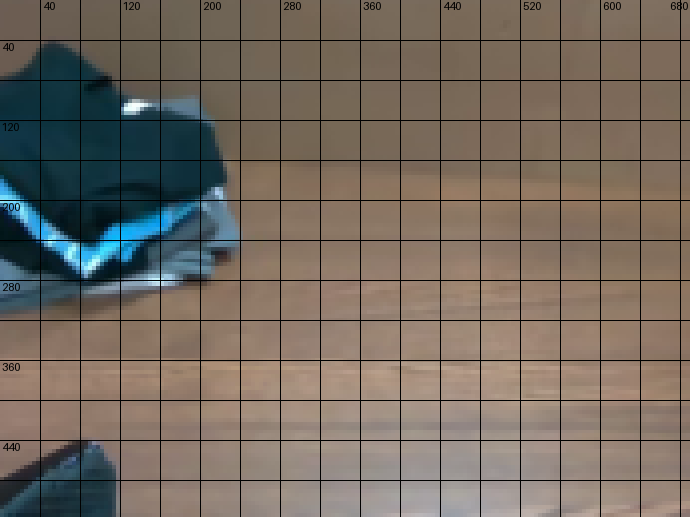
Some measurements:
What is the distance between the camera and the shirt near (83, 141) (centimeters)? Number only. 66.5
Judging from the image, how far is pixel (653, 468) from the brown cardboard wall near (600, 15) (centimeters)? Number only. 55.7
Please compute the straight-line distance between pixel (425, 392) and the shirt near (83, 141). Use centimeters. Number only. 40.3
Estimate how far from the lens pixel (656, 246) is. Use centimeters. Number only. 87.3
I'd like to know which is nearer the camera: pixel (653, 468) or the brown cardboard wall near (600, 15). pixel (653, 468)
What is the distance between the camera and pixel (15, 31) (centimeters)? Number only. 82.4
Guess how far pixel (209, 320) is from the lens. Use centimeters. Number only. 70.0
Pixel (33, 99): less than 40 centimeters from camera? No
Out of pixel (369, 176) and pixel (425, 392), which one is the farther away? pixel (369, 176)
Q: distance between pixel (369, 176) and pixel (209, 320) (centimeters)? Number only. 34.4
